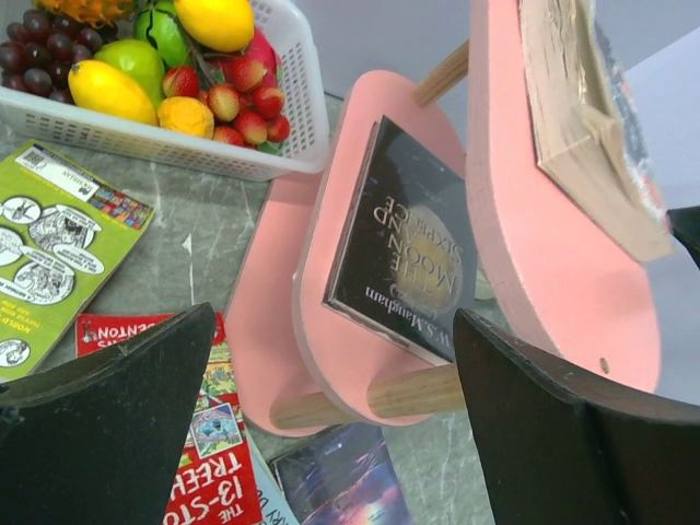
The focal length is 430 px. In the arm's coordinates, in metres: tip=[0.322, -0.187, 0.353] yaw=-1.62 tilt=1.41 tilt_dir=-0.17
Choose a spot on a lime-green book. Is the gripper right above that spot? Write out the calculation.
Lime-green book: pixel (69, 226)
Where the gripper would land: (125, 415)
Offset right in the image ≈ -0.087 m
Offset up in the image ≈ 0.153 m
Image right, in the arm's axes = (cos(yaw), sin(yaw)) = (cos(-1.62), sin(-1.62)) = (-0.049, -0.999)
Image up, in the arm's axes = (-sin(yaw), cos(yaw)) = (0.999, -0.049)
Move = offset right × image right + offset up × image up = -0.087 × (-0.049, -0.999) + 0.153 × (0.999, -0.049) = (0.157, 0.079) m
Goal = tip + move = (0.322, -0.187) + (0.157, 0.079) = (0.479, -0.108) m
Distance to move = √(0.157² + 0.079²) = 0.176 m
Lined up (within 0.02 m)? 0.176 ≥ 0.02, so no
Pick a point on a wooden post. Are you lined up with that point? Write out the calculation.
Wooden post: pixel (453, 68)
Where the gripper would land: (125, 415)
Offset right in the image ≈ 0.203 m
Offset up in the image ≈ 0.368 m
Image right, in the arm's axes = (cos(yaw), sin(yaw)) = (cos(-1.62), sin(-1.62)) = (-0.049, -0.999)
Image up, in the arm's axes = (-sin(yaw), cos(yaw)) = (0.999, -0.049)
Move = offset right × image right + offset up × image up = 0.203 × (-0.049, -0.999) + 0.368 × (0.999, -0.049) = (0.358, -0.221) m
Goal = tip + move = (0.322, -0.187) + (0.358, -0.221) = (0.680, -0.408) m
Distance to move = √(0.358² + (-0.221)²) = 0.421 m
Lined up (within 0.02 m)? 0.421 ≥ 0.02, so no
